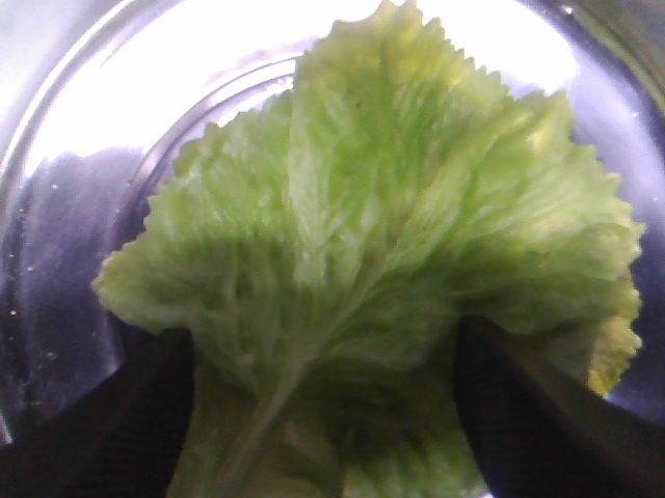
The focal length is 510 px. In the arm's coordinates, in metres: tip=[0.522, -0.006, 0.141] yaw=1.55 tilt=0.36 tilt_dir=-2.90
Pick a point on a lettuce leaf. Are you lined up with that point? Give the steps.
Lettuce leaf: pixel (396, 197)
Going straight down, the gripper lands at: (322, 354)
Error right in the picture ≈ 0.016 m
Error up in the picture ≈ 0.037 m
Picture right, in the arm's axes = (cos(yaw), sin(yaw)) = (cos(1.55), sin(1.55)) = (0.021, 1.000)
Picture up, in the arm's axes = (-sin(yaw), cos(yaw)) = (-1.000, 0.021)
Move = error right × picture right + error up × picture up = 0.016 × (0.021, 1.000) + 0.037 × (-1.000, 0.021) = (-0.037, 0.017) m
New position = tip + move = (0.522, -0.006) + (-0.037, 0.017) = (0.485, 0.011) m
Length of the move = √((-0.037)² + 0.017²) = 0.041 m
Lined up (within 0.02 m)? 0.041 ≥ 0.02, so no
